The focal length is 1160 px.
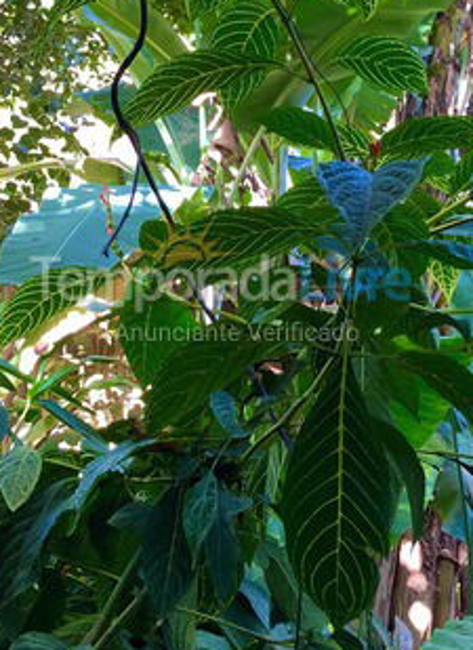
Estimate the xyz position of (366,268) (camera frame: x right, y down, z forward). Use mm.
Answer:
(77, -34, 685)

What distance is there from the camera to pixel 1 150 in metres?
3.50

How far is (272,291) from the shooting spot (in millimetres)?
1067

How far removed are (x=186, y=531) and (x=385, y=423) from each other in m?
0.12

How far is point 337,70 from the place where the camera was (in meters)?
1.92

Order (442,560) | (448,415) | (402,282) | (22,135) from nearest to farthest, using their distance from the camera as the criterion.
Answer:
(402,282), (448,415), (442,560), (22,135)

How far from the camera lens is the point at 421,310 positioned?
2.22 ft

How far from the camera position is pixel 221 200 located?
200cm

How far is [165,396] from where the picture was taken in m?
0.68

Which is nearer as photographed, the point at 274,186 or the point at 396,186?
the point at 396,186

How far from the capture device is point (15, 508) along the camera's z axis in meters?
0.74

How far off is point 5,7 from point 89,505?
3222 millimetres

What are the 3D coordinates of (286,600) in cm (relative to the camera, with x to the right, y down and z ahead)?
(4, 20, 90)

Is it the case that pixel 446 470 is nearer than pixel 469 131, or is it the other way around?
pixel 469 131

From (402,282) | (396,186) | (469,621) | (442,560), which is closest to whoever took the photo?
(396,186)

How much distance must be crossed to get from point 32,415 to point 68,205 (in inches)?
44.7

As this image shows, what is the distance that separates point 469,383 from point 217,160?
77.4 inches

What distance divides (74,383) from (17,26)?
1.73 meters

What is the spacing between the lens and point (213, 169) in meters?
2.61

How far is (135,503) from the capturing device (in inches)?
29.6

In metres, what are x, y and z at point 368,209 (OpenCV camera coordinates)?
(0.06, -0.05, 0.54)

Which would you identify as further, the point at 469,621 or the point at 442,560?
the point at 442,560

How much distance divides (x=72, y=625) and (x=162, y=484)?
0.36ft
